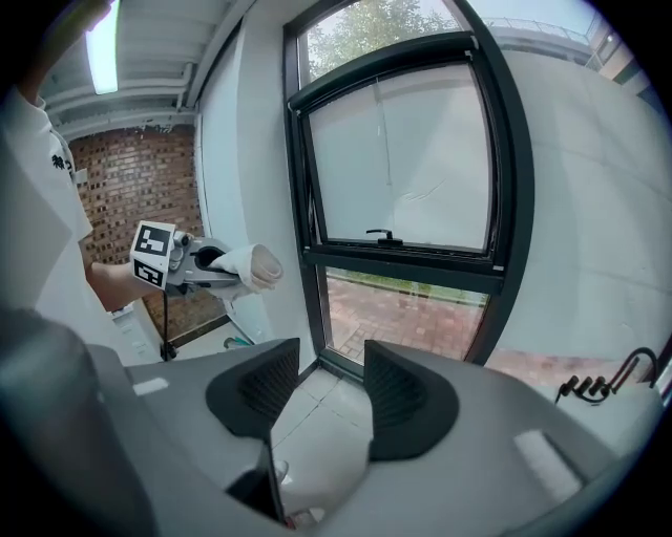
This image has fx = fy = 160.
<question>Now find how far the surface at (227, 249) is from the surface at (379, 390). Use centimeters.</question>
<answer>34.2 centimeters</answer>
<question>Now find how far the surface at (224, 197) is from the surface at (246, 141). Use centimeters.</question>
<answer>30.6 centimeters</answer>
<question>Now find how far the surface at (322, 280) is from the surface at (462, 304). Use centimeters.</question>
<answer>73.2 centimeters</answer>
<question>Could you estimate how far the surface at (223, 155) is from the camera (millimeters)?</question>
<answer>568 millimeters</answer>
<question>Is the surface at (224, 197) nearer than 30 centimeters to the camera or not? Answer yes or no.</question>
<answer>no</answer>
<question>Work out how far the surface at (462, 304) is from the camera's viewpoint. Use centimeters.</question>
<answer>54.7 centimeters</answer>
